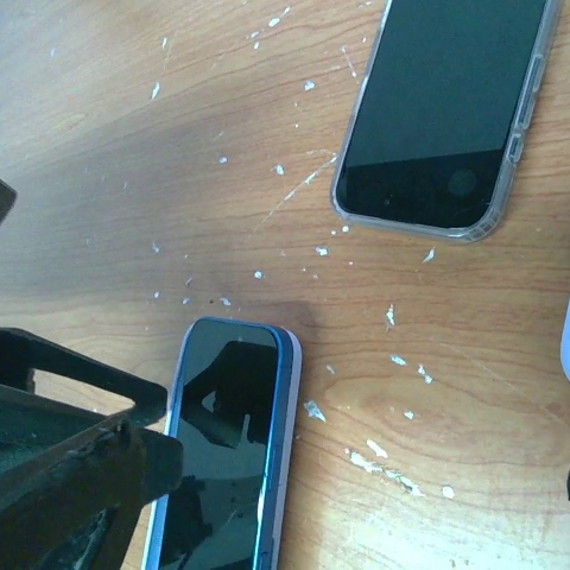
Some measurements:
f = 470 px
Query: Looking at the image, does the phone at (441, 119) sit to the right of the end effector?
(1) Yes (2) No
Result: (1)
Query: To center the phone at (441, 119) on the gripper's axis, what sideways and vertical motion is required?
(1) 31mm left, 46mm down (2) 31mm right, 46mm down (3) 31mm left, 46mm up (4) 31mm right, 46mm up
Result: (4)
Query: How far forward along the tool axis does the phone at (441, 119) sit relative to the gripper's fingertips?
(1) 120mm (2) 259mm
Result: (1)
